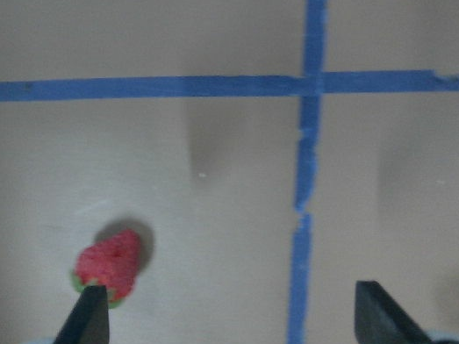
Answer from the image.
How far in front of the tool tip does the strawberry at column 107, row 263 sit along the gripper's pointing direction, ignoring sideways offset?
3.0 cm in the pointing direction.
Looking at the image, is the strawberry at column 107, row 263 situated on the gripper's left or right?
It's left for the strawberry at column 107, row 263.
